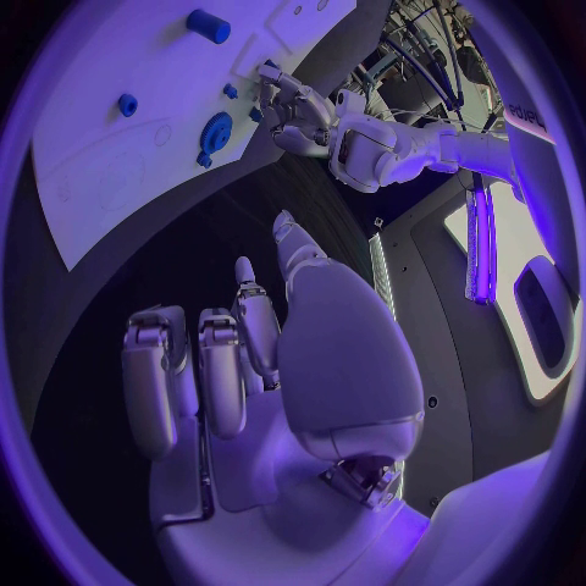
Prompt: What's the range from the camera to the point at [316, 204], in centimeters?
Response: 150.0 cm

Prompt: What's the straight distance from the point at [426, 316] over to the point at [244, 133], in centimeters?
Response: 162.2 cm

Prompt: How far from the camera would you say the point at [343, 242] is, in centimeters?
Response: 165.8 cm

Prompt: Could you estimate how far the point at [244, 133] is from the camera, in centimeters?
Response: 29.1 cm

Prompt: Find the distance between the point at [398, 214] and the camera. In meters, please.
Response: 2.077 m

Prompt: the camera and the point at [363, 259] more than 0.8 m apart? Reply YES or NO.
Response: YES

